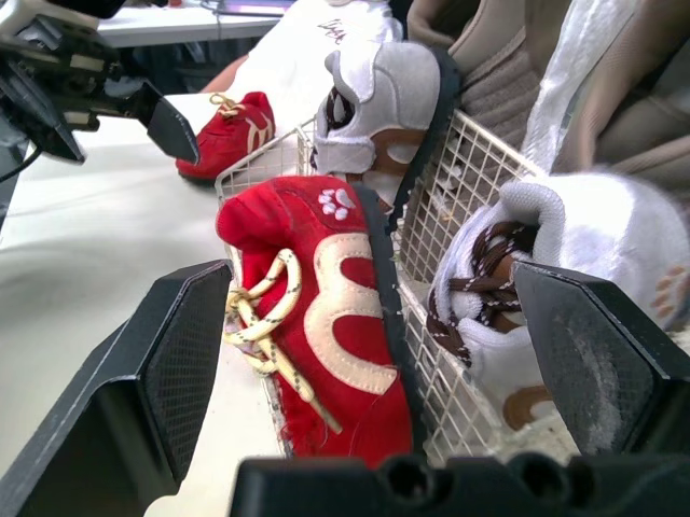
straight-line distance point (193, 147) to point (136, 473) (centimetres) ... 23.8
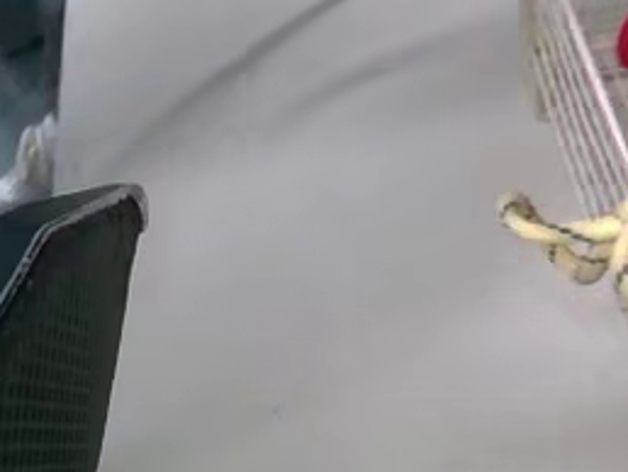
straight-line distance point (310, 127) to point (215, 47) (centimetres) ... 7.4
